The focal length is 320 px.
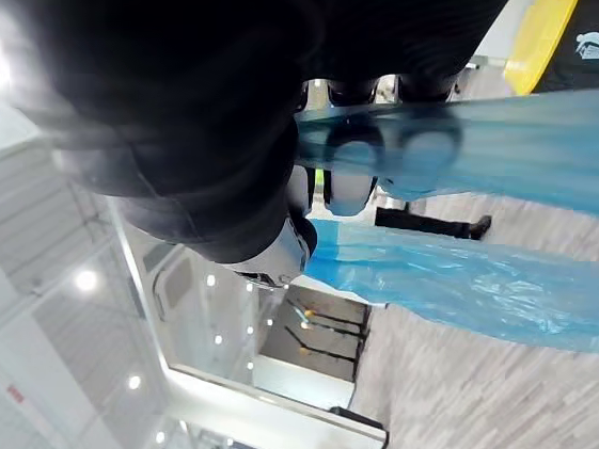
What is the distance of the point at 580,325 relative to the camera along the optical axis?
0.478ft

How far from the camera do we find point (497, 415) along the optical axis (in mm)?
1359

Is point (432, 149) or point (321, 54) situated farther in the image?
point (432, 149)

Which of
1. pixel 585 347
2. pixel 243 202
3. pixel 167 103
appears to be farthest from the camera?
pixel 585 347

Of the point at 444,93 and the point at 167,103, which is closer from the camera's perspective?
the point at 167,103

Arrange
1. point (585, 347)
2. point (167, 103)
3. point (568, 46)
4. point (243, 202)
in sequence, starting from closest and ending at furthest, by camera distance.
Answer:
point (167, 103), point (243, 202), point (585, 347), point (568, 46)

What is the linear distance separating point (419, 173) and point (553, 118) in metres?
0.034

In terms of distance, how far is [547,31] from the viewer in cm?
104.1

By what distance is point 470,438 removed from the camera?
1.554m

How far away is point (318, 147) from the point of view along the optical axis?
101 millimetres

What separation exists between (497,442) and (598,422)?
59.9 centimetres

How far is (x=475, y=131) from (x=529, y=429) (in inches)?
59.92

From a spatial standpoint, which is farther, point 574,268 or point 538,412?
point 538,412

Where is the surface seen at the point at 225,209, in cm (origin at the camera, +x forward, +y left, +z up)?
(7.5, 1.7, 0.3)

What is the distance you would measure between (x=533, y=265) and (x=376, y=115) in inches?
4.74

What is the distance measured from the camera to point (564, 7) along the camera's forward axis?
0.969 meters

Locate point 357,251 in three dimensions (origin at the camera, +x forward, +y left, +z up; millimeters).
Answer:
(173, -32, -15)

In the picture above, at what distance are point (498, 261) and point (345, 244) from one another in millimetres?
75

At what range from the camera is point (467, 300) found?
0.163 m

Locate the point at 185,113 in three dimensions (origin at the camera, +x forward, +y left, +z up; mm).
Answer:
(51, 18, 18)

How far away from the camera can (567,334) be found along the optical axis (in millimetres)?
149

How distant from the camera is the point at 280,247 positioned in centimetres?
10.2
